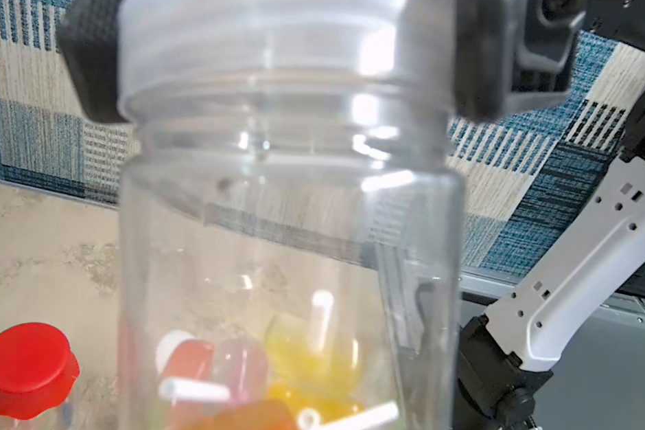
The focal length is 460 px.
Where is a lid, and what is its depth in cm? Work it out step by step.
Position in the image: (29, 363)
Endpoints: (7, 329), (43, 410)
Apparent size = sqrt((43 - 7)^2 + (410 - 329)^2) = 89 px
Actual size: about 7.0 cm
Distance = focal length * actual size / apparent size = 460 * 7.0 / 89 = 36.2 cm
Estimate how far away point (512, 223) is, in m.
0.737
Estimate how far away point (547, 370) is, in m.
0.438
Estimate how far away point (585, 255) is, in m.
0.392
